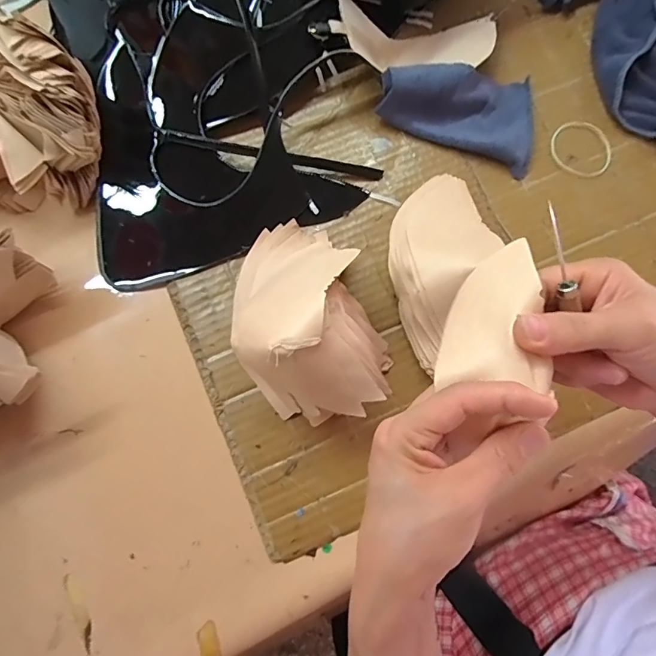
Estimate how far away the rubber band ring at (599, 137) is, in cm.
40.6
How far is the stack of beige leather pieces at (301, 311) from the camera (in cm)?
33.0
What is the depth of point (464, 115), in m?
0.38
